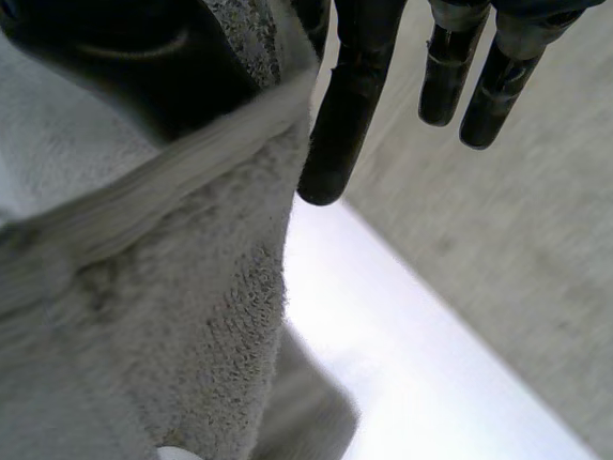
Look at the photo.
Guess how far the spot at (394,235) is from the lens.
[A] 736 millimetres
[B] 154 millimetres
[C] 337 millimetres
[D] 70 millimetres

[A]

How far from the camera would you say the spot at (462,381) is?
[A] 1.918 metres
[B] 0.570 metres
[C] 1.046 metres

[B]

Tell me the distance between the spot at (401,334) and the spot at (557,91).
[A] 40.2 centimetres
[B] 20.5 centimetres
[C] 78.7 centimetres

[A]

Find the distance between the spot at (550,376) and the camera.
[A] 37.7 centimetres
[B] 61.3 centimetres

[B]

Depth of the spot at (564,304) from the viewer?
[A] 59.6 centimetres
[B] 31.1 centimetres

[A]

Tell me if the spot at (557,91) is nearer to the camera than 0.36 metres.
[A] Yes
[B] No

[B]

